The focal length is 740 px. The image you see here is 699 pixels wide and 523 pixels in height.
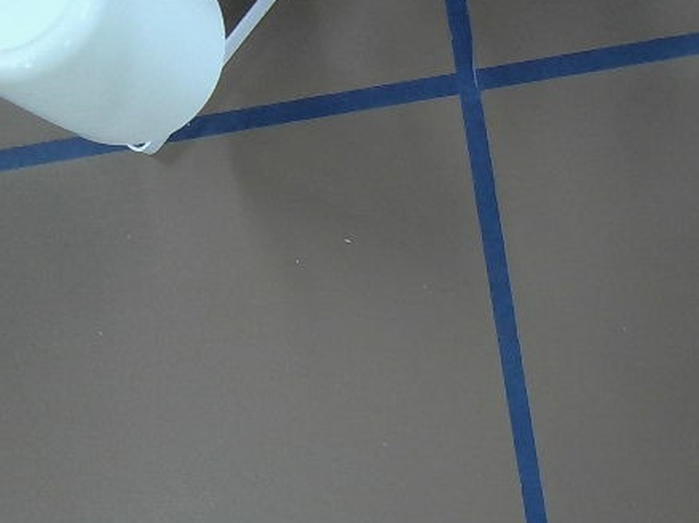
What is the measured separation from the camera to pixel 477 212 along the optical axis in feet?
1.124

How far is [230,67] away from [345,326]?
0.131 meters

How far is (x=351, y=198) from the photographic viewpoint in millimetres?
348

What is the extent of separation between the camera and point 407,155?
0.345 meters

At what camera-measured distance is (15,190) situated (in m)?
0.365

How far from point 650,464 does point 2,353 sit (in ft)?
1.031

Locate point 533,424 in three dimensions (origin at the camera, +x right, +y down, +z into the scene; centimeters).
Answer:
(8.7, 7.8, 34.4)

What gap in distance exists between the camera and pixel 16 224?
0.366m

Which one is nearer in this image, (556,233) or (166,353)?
(556,233)

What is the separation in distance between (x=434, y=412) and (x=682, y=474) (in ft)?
0.397

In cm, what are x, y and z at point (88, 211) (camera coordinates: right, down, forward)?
(-12.2, -2.3, 36.2)

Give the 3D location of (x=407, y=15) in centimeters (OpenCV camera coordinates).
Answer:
(2.7, -11.3, 34.2)

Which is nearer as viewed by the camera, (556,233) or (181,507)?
(556,233)

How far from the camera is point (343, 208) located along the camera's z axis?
34.9 cm

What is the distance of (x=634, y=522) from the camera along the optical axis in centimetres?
34.1

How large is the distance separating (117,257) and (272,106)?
102 millimetres

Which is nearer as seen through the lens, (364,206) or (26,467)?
(364,206)

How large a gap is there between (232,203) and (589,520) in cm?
22.7

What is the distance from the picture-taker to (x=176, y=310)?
359 millimetres

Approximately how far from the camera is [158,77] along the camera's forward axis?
23.7cm

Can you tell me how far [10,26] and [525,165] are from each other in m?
0.220
